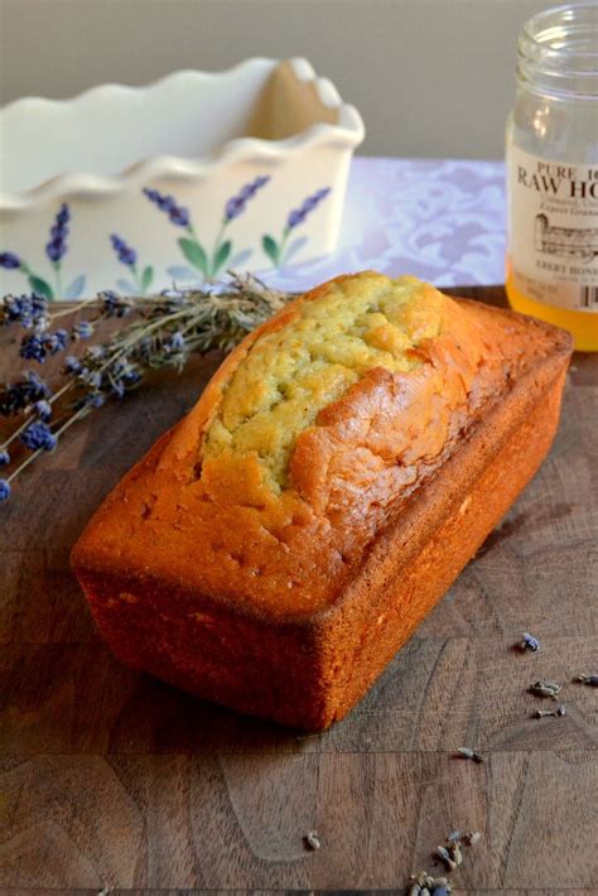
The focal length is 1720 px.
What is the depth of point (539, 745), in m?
0.578
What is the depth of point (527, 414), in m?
0.648
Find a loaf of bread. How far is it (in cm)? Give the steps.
Position in the image: (322, 495)
Opposite edges: (133, 665), (522, 317)
Apparent size = √((522 − 133)² + (665 − 317)²) = 522 px
Physical size ≈ 18.0 cm
Depth = focal length × physical size ÷ apparent size = 1720 × 18.0 ÷ 522 = 59.3 cm
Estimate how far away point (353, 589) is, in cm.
56.6
